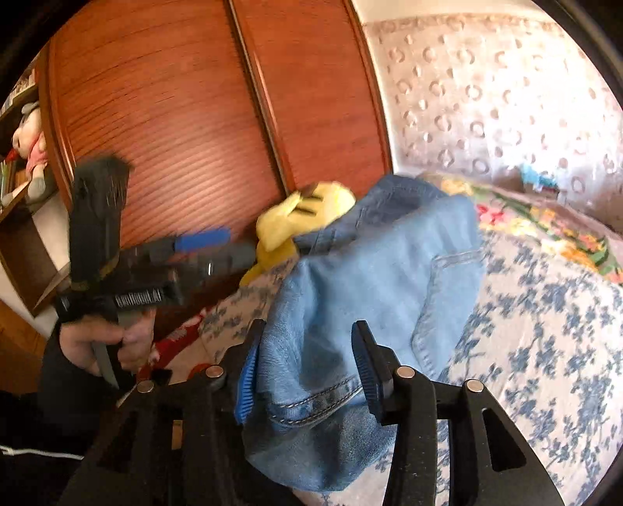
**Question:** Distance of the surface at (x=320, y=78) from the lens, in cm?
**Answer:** approx. 91.0 centimetres

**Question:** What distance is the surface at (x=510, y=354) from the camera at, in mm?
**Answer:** approx. 196 millimetres

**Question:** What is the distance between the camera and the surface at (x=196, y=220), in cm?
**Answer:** approx. 74.8 centimetres

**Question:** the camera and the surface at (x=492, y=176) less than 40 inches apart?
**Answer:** no

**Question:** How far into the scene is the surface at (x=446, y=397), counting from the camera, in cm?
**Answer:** approx. 6.5 centimetres

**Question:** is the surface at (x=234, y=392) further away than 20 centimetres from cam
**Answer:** no

